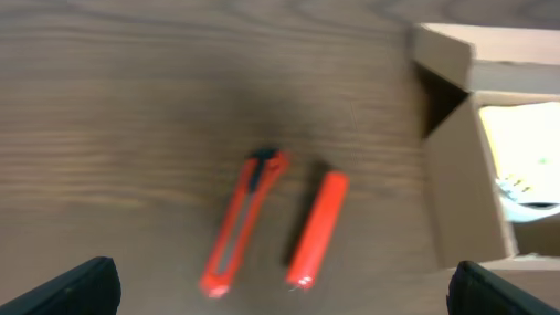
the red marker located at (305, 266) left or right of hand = right
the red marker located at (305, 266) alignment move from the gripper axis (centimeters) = 2.0 to the right / 14.6 down
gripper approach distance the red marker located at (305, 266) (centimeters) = 15.7
